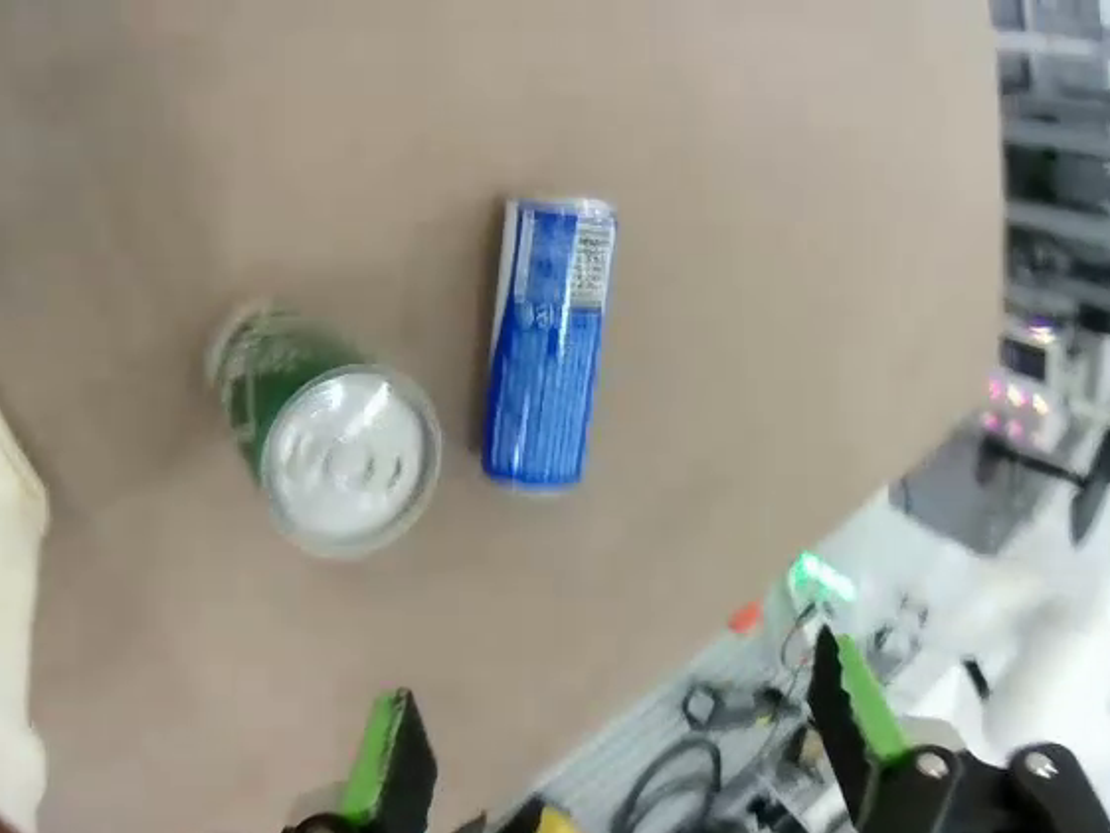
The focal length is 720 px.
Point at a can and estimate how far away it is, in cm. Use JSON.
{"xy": [556, 242], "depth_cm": 29.8}
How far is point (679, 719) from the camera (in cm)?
83.5
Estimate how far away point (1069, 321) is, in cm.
201.1
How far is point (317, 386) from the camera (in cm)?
17.6
